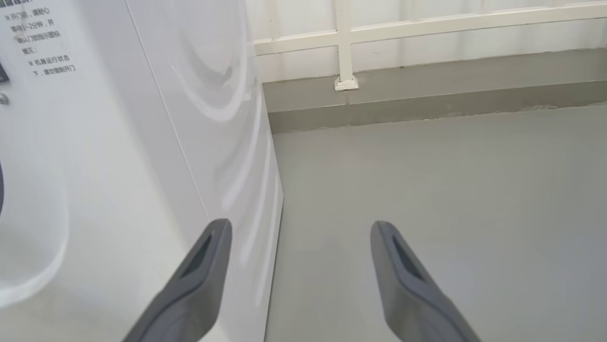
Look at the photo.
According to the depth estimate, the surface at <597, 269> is 54 cm from the camera.
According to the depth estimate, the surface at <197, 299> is 8 cm from the camera.
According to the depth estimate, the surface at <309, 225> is 71 cm from the camera.
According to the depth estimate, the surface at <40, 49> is 20 cm from the camera.
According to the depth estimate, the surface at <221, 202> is 39 cm from the camera.
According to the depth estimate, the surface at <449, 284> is 56 cm from the camera.
